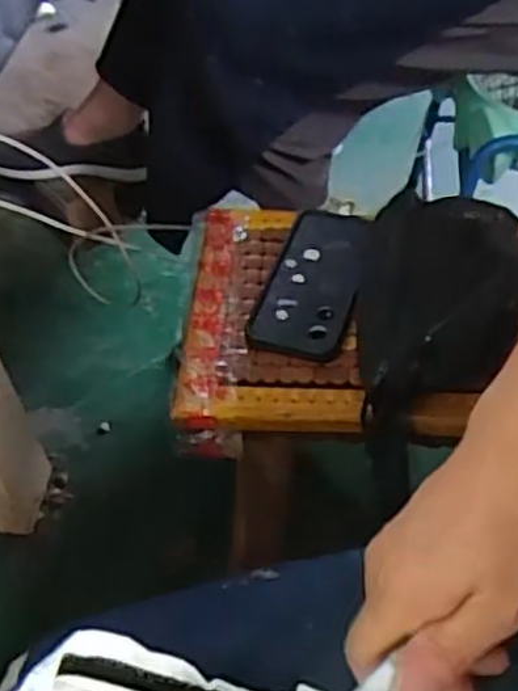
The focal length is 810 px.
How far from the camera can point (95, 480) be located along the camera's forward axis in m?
1.164

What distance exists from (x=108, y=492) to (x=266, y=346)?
0.567m

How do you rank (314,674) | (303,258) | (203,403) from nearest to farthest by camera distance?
(314,674), (203,403), (303,258)

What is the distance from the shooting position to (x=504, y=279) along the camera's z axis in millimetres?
660

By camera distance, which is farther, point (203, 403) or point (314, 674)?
point (203, 403)

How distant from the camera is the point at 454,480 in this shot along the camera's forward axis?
34.7cm

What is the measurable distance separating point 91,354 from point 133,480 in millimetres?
239

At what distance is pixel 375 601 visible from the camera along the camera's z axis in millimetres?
337

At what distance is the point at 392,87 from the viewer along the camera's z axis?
0.984 meters

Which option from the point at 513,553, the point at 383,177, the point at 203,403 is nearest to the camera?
the point at 513,553

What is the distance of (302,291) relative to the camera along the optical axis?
708 millimetres

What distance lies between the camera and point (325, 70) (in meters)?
0.923

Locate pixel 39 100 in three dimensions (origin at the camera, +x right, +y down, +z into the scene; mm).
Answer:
(-399, -451, 1567)

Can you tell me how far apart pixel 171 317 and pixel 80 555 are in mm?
429

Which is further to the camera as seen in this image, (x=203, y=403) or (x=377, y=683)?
(x=203, y=403)

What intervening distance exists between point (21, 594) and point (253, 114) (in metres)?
0.672

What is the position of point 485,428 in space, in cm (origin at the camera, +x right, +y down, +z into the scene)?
(10.1, 3.7, 35.3)

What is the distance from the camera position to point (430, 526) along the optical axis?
33.8 cm

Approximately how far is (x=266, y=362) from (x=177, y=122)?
0.787 meters

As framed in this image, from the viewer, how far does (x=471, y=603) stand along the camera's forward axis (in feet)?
1.050

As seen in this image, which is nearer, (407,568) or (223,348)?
(407,568)

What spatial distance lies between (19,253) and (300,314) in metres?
0.862

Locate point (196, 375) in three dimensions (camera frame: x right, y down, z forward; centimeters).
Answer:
(-5.0, 2.5, 66.8)
